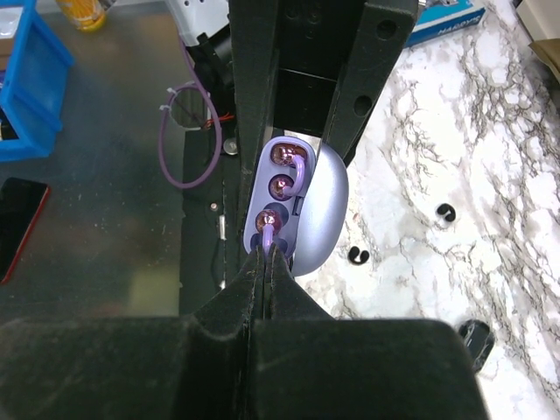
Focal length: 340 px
The camera's distance to the spot at 152,308 comes out to 0.459 m.
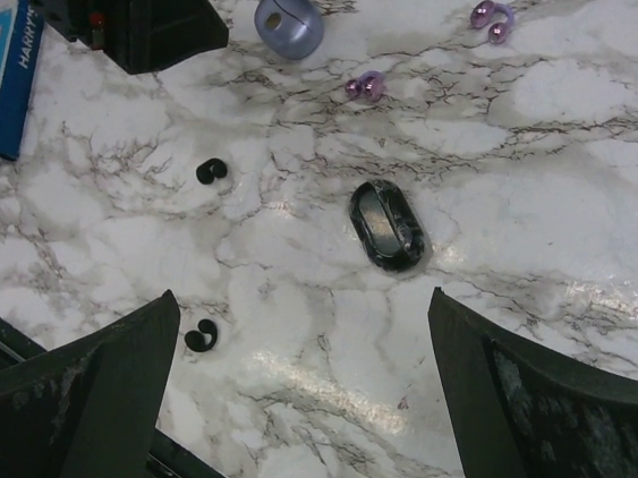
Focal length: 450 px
The camera's distance to the spot at 512,101 comes out to 0.295 m.
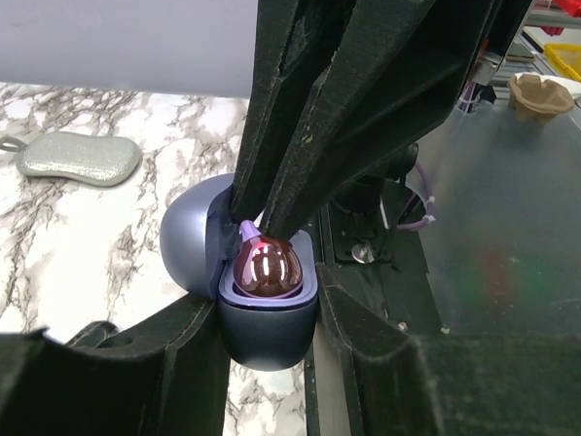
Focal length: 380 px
The camera's distance to the spot at 49,3 comes out to 0.589 m.
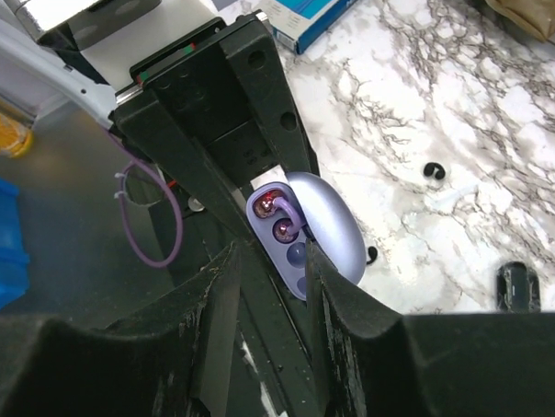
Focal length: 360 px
The camera's distance to the spot at 379,295 comes out to 0.424 m.
